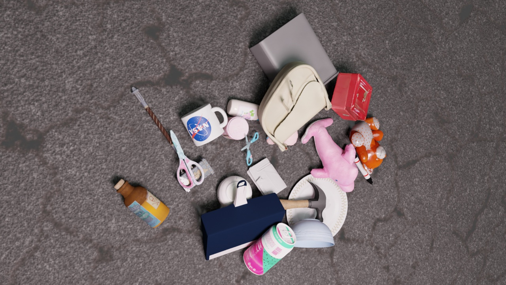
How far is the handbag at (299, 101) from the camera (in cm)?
102.9
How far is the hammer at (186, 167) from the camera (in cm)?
101.6
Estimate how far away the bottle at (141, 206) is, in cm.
97.9
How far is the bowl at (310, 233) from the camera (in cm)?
113.9
